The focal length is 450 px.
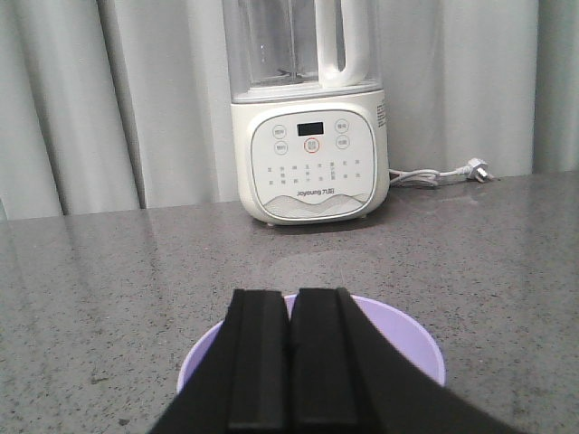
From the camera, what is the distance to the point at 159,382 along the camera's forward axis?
1.036 ft

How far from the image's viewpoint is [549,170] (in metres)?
0.728

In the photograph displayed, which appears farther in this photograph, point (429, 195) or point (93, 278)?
point (429, 195)

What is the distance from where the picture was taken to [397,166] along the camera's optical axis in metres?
0.721

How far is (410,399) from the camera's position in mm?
69

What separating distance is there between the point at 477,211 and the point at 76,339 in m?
0.478

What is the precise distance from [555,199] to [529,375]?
38.4 cm

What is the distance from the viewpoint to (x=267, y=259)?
496 mm

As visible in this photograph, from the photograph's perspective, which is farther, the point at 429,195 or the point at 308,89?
the point at 429,195

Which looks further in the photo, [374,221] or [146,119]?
[146,119]

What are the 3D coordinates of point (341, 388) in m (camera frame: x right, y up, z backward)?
(0.008, -0.031, -0.075)

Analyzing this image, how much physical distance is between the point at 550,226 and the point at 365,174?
21.3cm

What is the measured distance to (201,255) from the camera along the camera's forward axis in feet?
1.740

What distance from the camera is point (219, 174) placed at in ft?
2.398

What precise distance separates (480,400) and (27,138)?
729 millimetres

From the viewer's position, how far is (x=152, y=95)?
69.2cm

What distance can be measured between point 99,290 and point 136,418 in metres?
0.213

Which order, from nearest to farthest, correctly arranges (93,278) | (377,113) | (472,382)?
1. (472,382)
2. (93,278)
3. (377,113)

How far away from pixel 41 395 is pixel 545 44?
769 mm

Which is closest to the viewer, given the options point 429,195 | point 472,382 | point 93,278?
point 472,382

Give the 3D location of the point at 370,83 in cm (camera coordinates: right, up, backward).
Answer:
(9.6, 14.5, -54.3)

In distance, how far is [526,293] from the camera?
1.250ft

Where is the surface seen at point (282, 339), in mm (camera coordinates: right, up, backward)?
(-2, -27, -89)
